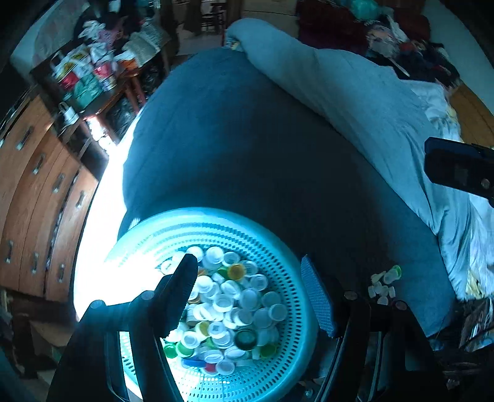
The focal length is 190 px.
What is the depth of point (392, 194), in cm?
44.2
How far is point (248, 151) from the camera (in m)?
0.431
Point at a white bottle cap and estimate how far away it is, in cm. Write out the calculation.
Location: (271, 297)
Edge pixels: (261, 302), (279, 295)
Size in the image = sqrt((279 - 261)^2 + (302 - 295)^2) = 19 px
Physical size ≈ 3.0 cm
Depth = focal length * physical size / size in the image = 190 * 3.0 / 19 = 30.0 cm
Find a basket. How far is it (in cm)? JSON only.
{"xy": [151, 242], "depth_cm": 27.3}
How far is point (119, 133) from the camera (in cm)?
95.0
